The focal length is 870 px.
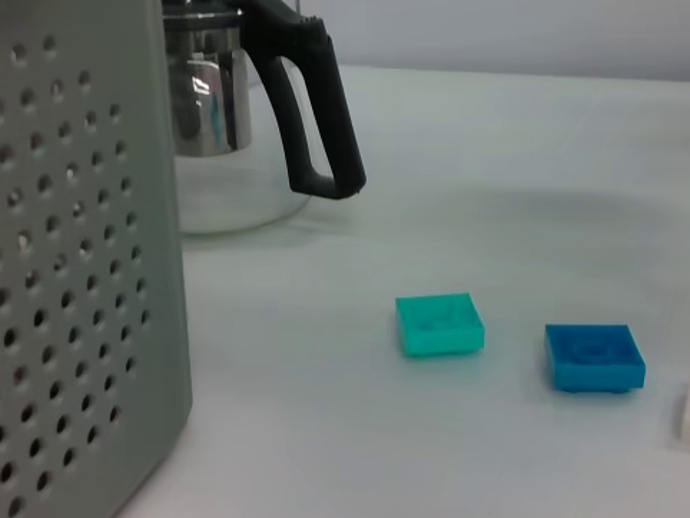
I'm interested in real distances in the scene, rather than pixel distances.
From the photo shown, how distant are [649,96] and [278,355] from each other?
0.479 metres

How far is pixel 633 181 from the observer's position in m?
0.527

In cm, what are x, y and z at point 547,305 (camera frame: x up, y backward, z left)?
(-2.1, -38.4, -9.0)

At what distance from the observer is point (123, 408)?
0.252 meters

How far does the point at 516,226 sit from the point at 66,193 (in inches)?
11.70

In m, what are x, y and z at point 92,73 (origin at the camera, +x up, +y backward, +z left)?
(0.046, -0.220, 0.063)

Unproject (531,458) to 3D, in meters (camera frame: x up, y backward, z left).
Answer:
(-0.066, -0.286, -0.061)

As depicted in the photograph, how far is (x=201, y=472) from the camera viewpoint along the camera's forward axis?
0.286 metres

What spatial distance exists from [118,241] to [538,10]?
0.635 m

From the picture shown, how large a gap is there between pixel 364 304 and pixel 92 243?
7.07 inches

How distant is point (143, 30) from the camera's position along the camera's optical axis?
23.8 centimetres

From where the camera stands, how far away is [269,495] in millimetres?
274

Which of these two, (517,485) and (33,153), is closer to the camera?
(33,153)

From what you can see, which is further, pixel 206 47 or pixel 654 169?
pixel 654 169

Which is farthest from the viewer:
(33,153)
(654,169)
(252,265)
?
(654,169)

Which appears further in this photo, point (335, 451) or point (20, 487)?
point (335, 451)

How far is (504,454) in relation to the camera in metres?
0.288

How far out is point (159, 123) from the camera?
9.90 inches

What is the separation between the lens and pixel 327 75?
0.428 meters

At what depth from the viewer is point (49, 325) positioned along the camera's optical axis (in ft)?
0.711

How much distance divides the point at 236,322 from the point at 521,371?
0.408 ft

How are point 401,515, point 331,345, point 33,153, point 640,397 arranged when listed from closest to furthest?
point 33,153 → point 401,515 → point 640,397 → point 331,345

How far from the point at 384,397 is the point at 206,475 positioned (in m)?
0.073
